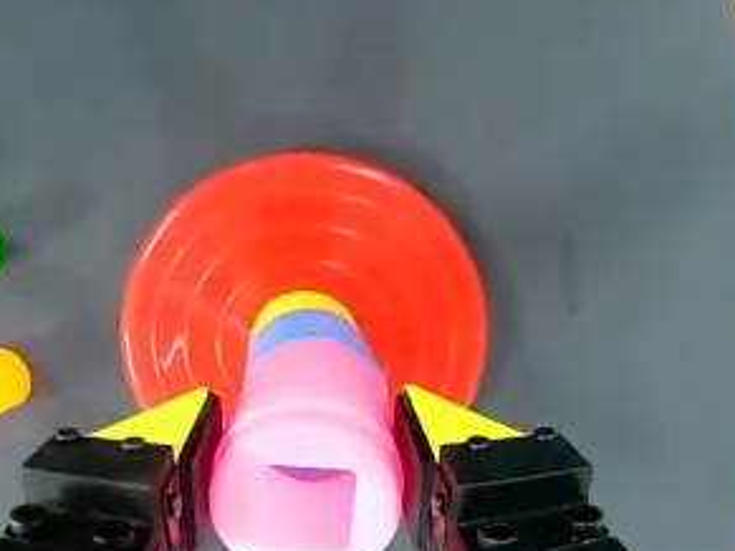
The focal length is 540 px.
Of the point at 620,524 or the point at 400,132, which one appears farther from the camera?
the point at 620,524

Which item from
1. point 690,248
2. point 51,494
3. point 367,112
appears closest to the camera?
point 51,494

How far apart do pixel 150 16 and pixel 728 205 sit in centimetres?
35.0

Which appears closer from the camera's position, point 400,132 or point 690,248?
point 400,132

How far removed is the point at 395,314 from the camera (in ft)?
0.774

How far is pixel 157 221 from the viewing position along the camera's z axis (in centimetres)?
24.1

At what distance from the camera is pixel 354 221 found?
0.759 feet

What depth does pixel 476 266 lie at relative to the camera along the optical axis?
259 millimetres

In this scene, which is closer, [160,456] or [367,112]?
[160,456]

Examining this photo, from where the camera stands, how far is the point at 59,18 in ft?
0.743

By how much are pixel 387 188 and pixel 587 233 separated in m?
0.113

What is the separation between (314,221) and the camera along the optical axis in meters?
0.229

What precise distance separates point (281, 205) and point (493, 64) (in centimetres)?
13.1

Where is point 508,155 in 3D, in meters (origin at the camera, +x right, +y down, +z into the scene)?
(0.072, -0.059, 0.257)

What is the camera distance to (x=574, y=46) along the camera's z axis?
0.257m

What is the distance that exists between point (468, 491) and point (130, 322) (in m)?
0.190

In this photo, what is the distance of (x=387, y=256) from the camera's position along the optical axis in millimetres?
234

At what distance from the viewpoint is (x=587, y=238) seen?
0.265 meters

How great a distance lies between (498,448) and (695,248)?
25.6 centimetres

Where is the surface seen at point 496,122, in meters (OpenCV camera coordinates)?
(0.066, -0.075, 0.255)

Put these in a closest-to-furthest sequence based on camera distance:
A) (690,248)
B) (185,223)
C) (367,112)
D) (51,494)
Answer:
1. (51,494)
2. (185,223)
3. (367,112)
4. (690,248)

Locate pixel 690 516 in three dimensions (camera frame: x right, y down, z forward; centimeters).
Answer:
(21.9, 17.0, 28.7)

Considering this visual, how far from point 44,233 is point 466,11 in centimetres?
24.7
